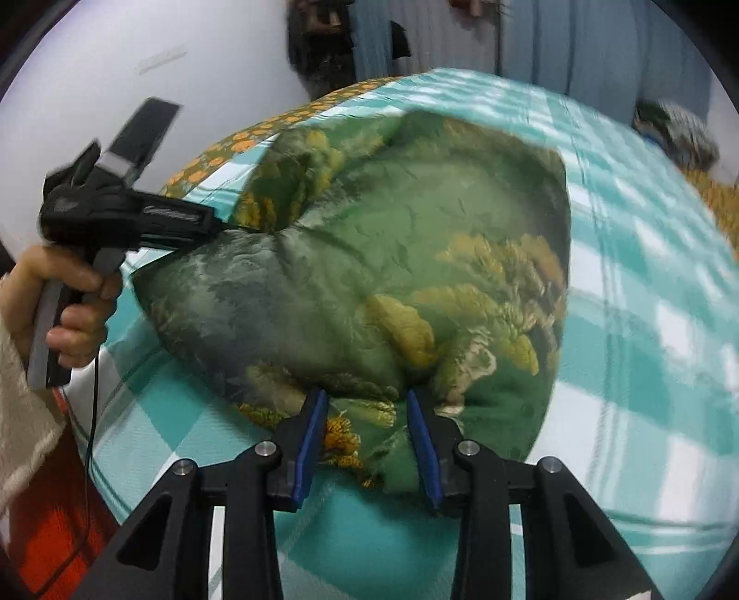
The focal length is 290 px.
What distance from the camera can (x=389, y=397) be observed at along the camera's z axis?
11.8 centimetres

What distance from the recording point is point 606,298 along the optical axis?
0.195m

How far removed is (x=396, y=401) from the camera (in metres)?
0.119

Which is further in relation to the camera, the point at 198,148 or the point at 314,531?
the point at 198,148

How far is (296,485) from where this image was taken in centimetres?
6.5

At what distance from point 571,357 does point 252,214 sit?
262mm

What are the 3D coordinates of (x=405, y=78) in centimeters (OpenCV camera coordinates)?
(14.4, -90.2, 77.4)

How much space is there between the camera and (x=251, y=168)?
15.47 inches

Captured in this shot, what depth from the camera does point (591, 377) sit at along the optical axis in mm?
158

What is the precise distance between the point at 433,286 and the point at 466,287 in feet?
0.048

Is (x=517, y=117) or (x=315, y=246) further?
(x=517, y=117)

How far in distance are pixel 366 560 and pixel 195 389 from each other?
0.541 ft

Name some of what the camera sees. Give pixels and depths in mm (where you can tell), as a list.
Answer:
- garment [393, 259]: 124 mm
- white wall [139, 93]

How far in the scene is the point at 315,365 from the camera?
121mm

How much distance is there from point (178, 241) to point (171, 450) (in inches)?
5.75

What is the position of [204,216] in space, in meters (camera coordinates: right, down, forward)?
(-0.100, -0.064, 0.147)

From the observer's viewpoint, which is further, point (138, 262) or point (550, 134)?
point (550, 134)

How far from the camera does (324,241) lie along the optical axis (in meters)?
0.135
